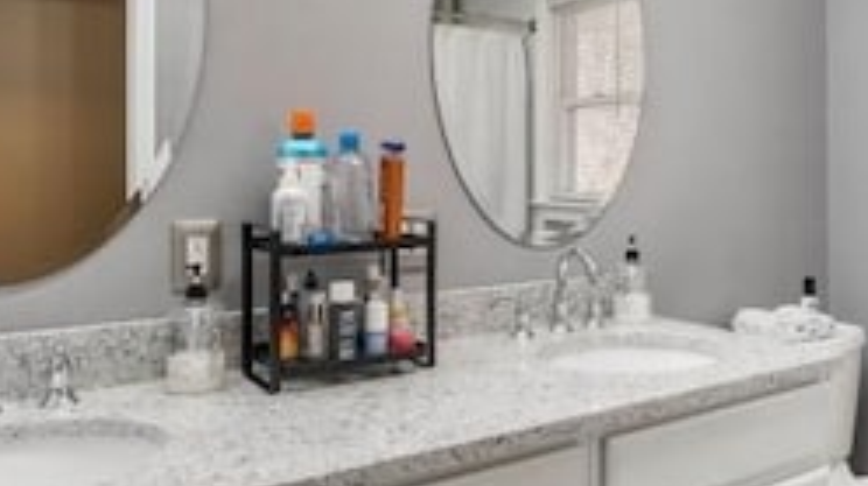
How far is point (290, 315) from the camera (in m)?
1.458
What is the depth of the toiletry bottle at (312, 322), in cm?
146.0
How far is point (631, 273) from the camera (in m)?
2.081
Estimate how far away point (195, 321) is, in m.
1.419
